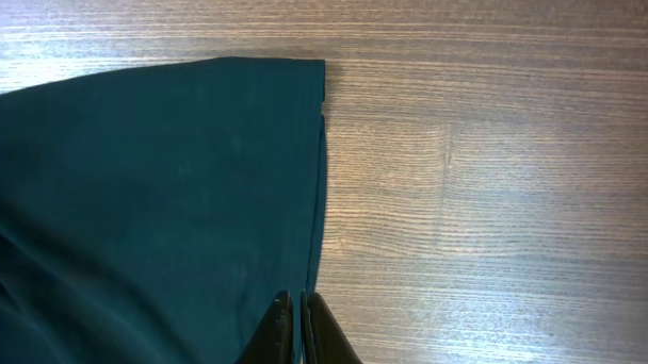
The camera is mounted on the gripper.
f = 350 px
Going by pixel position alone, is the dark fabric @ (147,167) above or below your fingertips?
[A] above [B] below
A
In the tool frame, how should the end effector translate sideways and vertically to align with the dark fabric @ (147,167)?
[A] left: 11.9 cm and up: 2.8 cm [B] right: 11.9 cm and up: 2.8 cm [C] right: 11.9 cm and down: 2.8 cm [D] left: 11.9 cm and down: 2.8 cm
D
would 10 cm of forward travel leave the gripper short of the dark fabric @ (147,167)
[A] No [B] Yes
B
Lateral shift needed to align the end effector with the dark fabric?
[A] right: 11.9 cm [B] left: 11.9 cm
B
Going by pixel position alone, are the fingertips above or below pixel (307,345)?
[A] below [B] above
B
